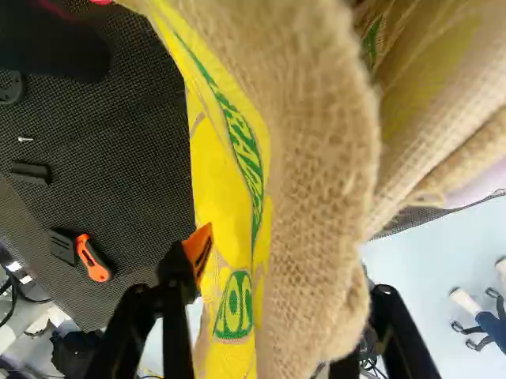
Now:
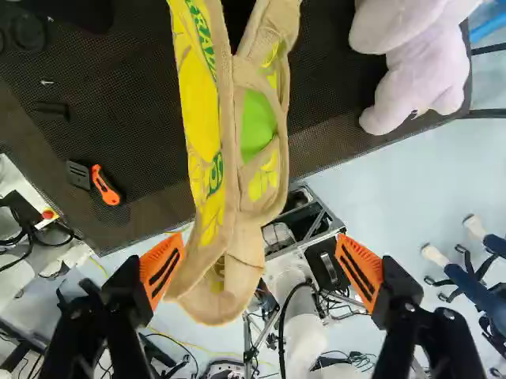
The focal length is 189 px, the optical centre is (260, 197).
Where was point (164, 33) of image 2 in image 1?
[174, 83]
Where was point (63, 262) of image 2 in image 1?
[49, 320]
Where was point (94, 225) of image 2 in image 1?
[79, 300]
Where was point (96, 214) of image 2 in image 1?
[82, 288]
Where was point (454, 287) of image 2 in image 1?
[484, 334]
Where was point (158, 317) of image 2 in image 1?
[154, 359]
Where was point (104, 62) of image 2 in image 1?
[97, 117]
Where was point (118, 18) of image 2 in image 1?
[117, 64]
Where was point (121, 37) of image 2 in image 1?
[119, 87]
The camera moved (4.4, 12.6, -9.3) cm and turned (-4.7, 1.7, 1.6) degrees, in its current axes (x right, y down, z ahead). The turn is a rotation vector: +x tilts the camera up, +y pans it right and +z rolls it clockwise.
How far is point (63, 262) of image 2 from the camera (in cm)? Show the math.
Same point in image 1: (49, 320)
Lens distortion: too large to triangulate
Estimated depth: about 66.9 cm
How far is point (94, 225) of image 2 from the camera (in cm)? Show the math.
Same point in image 1: (79, 300)
Lens distortion: too large to triangulate
Estimated depth: about 49.6 cm
